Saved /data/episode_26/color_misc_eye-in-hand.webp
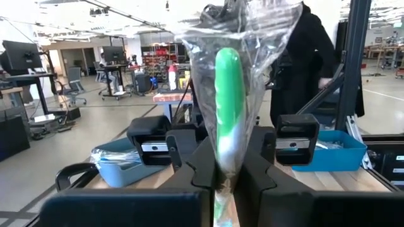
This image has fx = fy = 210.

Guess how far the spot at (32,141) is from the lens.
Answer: 11.1ft
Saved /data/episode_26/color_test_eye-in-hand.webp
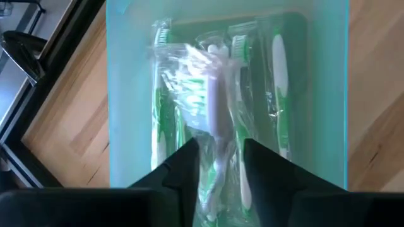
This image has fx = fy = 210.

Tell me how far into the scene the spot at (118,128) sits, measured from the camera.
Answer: 0.7ft
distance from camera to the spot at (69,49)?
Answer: 0.9ft
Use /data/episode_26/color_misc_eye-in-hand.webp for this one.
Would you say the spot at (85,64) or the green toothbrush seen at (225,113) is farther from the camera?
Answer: the spot at (85,64)
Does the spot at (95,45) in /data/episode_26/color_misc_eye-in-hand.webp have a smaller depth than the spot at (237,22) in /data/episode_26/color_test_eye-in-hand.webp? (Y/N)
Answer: N
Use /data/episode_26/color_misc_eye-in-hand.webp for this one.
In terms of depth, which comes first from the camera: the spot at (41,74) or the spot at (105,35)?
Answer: the spot at (41,74)
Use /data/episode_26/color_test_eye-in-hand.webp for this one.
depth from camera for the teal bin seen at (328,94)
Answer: 0.6ft
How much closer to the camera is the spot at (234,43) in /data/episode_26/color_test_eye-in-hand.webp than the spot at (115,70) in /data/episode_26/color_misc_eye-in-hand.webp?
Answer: 17.4ft
